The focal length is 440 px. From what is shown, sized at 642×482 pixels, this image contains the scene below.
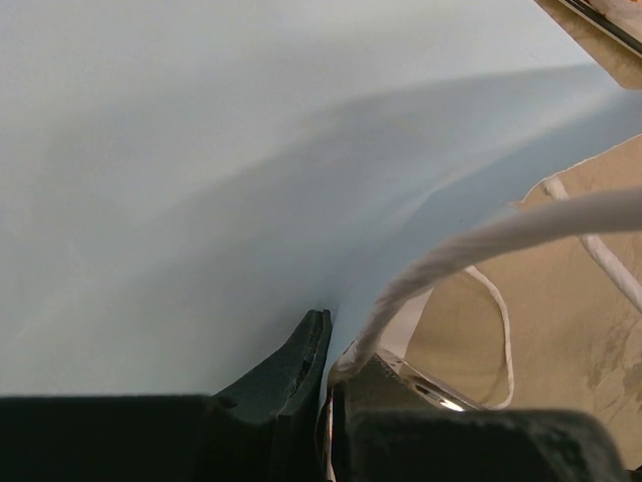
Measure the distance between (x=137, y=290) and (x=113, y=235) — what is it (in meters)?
0.03

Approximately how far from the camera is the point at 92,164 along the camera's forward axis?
0.21 metres

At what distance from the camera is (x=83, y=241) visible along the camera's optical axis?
0.694 feet

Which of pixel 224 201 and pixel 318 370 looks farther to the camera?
pixel 224 201

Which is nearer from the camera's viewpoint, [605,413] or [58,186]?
[58,186]

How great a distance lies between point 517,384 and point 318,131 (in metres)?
0.22

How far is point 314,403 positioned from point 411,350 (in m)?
0.19

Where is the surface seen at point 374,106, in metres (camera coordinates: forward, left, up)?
(0.223, -0.028, 0.069)

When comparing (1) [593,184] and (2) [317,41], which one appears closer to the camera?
(2) [317,41]

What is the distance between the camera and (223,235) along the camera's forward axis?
0.731 ft

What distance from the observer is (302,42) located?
22.2 centimetres

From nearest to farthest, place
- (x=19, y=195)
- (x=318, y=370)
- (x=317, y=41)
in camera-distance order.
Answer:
1. (x=318, y=370)
2. (x=19, y=195)
3. (x=317, y=41)

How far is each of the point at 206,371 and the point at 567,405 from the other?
0.27 m

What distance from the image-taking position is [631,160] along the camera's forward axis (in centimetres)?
31.0

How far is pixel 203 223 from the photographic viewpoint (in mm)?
221

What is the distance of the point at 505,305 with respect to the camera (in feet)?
0.94

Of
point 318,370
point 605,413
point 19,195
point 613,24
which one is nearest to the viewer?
point 318,370

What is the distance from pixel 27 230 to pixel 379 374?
186 millimetres

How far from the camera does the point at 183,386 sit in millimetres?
221

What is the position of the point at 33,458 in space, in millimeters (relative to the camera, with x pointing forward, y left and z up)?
(32, 20, -15)

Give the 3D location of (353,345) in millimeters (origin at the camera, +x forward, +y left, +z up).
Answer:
(107, -8, -26)

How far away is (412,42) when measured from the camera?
0.22 metres
